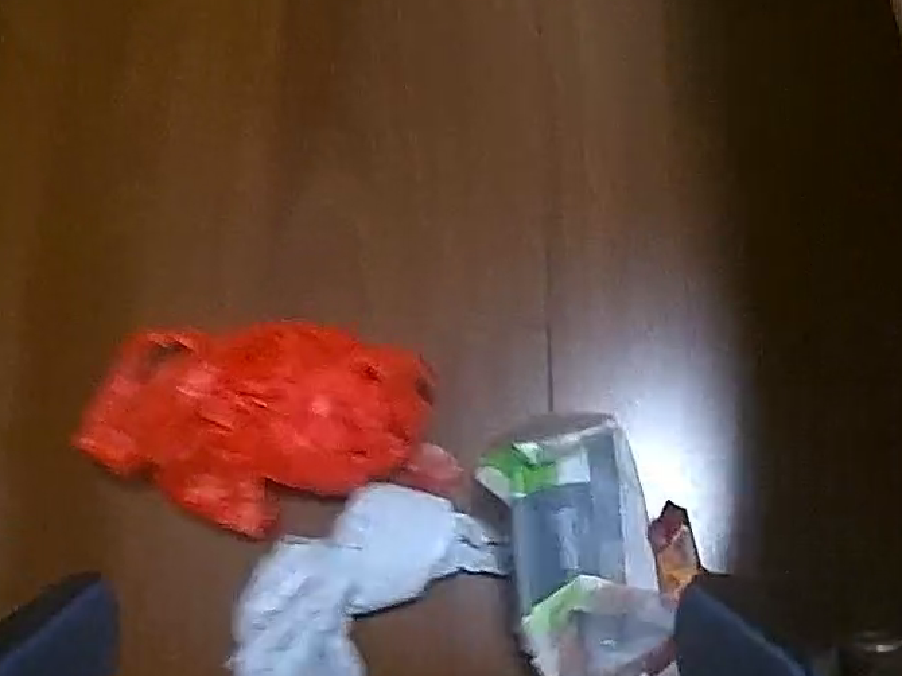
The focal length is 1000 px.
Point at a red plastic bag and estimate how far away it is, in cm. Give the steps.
Position in the image: (286, 401)
Edges: (77, 444), (430, 418)
Span in pixels = sqrt((430 - 77)**2 + (444 - 418)**2) = 354 px
Physical span ~ 16.3 cm
Depth = focal length * physical span / span in pixels = 1000 * 16.3 / 354 = 46.0 cm
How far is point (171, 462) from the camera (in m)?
0.432
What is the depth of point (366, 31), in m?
0.521
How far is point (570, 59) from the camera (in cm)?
49.6
